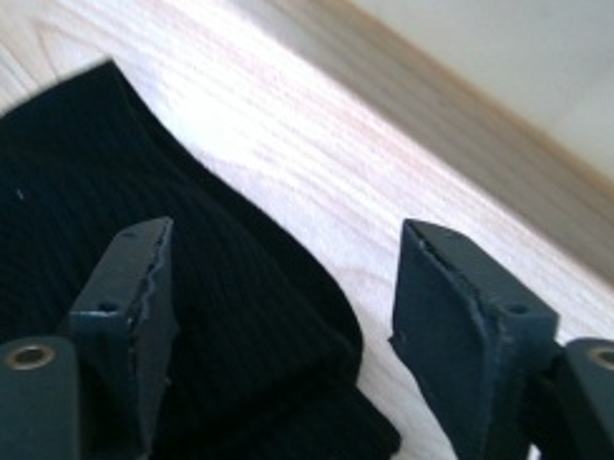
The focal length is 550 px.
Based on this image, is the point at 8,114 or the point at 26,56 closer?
the point at 8,114

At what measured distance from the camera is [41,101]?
5.72 inches

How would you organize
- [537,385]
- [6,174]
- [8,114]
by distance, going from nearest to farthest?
1. [537,385]
2. [6,174]
3. [8,114]

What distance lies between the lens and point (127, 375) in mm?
69

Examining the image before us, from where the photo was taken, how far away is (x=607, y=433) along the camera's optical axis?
0.190 ft

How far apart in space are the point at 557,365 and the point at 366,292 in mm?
79

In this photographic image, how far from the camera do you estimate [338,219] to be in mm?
155

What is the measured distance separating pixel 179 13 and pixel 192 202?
0.278 feet

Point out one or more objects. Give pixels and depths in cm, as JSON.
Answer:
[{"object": "tray wall", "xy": [587, 86], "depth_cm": 13.1}, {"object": "sock", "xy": [84, 237], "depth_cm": 11.1}]

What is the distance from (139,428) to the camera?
71 mm

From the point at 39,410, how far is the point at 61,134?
0.105 meters

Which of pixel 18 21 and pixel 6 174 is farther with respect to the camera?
pixel 18 21

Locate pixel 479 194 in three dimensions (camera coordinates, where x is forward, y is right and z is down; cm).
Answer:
(15.8, 4.7, -1.0)

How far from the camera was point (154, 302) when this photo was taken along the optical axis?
81 millimetres

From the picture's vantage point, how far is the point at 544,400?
0.072 m

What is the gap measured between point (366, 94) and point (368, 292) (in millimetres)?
59

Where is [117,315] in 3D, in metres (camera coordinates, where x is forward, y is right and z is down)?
(0.067, -0.024, 0.011)

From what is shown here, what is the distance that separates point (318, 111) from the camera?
16.5 centimetres
